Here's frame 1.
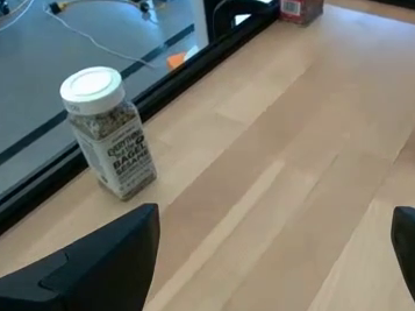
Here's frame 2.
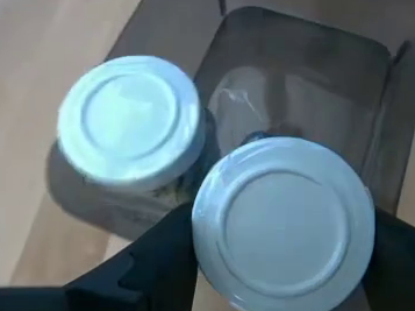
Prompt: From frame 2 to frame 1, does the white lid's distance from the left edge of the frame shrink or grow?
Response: shrink

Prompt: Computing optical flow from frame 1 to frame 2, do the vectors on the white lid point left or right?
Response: right

